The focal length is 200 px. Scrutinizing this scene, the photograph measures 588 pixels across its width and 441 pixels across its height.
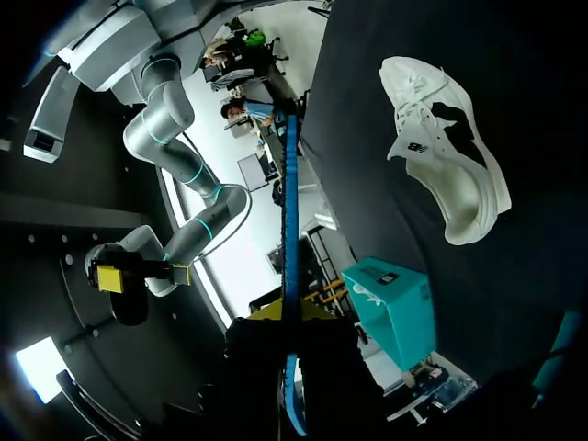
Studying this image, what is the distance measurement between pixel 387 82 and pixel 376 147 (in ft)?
0.698

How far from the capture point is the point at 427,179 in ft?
0.660

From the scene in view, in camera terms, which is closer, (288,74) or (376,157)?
(376,157)

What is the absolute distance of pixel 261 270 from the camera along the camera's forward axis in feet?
10.599

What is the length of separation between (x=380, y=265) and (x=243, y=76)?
276.4cm

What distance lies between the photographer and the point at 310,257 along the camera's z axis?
2.834 meters

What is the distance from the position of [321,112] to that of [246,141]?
3017 mm

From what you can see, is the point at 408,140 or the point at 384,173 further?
the point at 384,173

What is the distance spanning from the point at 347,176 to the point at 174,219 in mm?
3059

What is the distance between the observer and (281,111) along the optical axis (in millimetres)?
1975

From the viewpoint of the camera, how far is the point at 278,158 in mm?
2625

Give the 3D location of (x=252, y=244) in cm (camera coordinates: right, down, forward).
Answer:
(-68.0, 33.2, 322.4)

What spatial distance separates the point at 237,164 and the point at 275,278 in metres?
2.094

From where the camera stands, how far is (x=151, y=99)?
28.3 centimetres

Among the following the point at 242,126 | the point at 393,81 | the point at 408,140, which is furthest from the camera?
the point at 242,126

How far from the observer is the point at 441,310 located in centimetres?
35.7

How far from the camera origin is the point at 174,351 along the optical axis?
2105 mm

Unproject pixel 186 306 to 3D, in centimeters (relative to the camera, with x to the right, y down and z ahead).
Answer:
(-181.4, 138.4, 274.5)

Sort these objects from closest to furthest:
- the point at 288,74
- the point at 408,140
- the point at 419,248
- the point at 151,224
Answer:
the point at 408,140, the point at 419,248, the point at 288,74, the point at 151,224

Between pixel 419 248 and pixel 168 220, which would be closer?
pixel 419 248

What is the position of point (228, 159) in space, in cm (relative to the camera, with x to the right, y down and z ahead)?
(-114.9, -117.8, 320.8)

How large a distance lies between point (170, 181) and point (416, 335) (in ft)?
11.913

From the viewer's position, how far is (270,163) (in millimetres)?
2757
